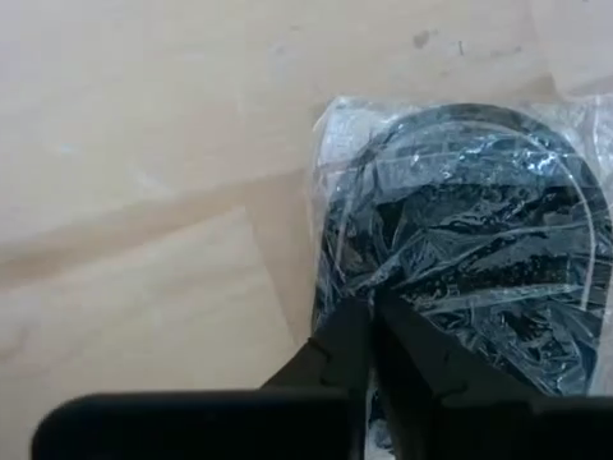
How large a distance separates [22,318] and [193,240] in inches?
2.34

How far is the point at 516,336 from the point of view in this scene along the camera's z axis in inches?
4.38

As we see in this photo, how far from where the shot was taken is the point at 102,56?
0.124 m

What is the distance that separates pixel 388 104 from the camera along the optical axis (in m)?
0.114

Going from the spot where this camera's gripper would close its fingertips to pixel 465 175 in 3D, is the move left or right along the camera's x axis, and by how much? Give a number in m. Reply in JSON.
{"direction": "right", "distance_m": 0.027}

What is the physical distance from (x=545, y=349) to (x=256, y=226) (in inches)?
3.51

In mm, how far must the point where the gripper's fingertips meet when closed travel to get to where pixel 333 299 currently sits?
11

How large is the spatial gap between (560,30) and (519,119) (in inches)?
1.10

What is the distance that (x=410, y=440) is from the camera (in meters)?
0.072

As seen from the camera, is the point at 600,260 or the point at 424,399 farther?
the point at 600,260

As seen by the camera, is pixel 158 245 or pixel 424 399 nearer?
pixel 424 399

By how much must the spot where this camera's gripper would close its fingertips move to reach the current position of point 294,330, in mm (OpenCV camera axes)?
(-20, 10, 14)

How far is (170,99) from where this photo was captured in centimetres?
12.3

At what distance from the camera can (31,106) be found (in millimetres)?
127

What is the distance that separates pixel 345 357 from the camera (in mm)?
70

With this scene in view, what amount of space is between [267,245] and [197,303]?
2.7 cm

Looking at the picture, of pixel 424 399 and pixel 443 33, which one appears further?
pixel 443 33

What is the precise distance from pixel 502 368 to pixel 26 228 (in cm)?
14.6

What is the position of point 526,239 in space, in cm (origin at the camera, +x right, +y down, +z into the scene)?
(6.1, 0.3, 11.0)

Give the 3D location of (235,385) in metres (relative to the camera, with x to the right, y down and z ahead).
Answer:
(-0.021, 0.047, 0.125)

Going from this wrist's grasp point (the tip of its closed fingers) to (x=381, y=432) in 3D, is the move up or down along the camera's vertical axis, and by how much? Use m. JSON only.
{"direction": "down", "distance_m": 0.037}

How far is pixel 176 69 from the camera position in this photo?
0.400 ft

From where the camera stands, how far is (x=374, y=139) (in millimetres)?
115

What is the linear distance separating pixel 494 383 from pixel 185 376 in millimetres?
96

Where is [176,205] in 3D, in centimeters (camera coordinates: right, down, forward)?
(-3.8, -0.7, 12.4)
